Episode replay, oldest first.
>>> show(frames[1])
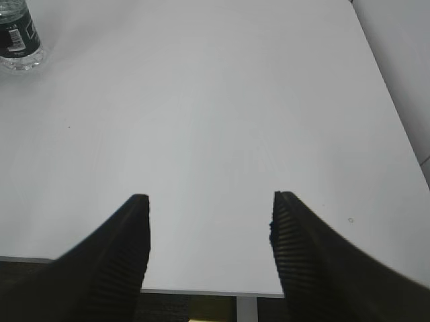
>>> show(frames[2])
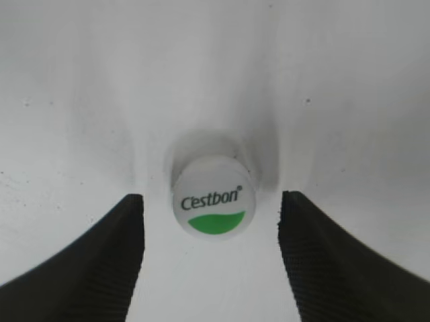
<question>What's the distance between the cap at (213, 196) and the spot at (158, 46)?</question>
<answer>It comes to 5.4 centimeters.</answer>
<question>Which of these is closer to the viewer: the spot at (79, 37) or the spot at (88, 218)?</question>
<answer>The spot at (79, 37) is closer to the camera.</answer>
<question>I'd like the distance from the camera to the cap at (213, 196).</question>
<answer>Approximately 11.6 centimeters.</answer>
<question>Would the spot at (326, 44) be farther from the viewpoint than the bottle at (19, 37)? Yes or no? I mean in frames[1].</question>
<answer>yes</answer>
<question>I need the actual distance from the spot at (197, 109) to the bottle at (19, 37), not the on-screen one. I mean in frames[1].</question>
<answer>I get 23.1 centimeters.</answer>
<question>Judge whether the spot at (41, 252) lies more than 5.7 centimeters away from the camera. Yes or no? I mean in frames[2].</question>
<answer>yes</answer>
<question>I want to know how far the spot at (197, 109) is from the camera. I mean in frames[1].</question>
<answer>The depth is 45.8 centimeters.</answer>
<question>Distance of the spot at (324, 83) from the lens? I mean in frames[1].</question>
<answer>Somewhere near 52.2 centimeters.</answer>
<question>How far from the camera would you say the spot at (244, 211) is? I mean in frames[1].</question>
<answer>37.9 centimeters.</answer>
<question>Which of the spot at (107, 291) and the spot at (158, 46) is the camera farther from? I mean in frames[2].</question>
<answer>I'd go with the spot at (158, 46).</answer>
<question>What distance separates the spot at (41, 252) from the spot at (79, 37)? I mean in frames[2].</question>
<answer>Best guess: 9.0 centimeters.</answer>
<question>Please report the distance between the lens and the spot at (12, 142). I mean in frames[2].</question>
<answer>I'd say 12.2 centimeters.</answer>
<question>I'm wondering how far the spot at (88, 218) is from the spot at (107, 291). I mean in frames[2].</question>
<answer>roughly 5.5 centimeters</answer>
